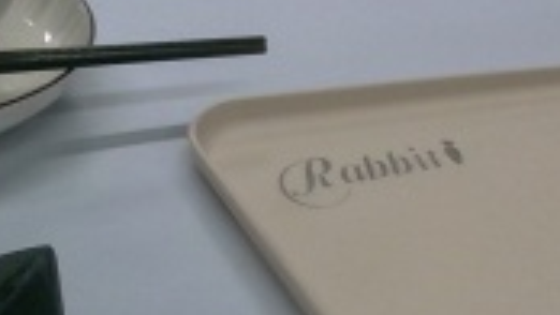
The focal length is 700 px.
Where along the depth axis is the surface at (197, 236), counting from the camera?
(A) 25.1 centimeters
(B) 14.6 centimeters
(A)
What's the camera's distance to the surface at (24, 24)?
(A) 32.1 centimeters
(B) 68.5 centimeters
(A)
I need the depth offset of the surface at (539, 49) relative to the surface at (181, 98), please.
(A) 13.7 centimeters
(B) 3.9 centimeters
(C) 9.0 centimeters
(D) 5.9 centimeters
(A)
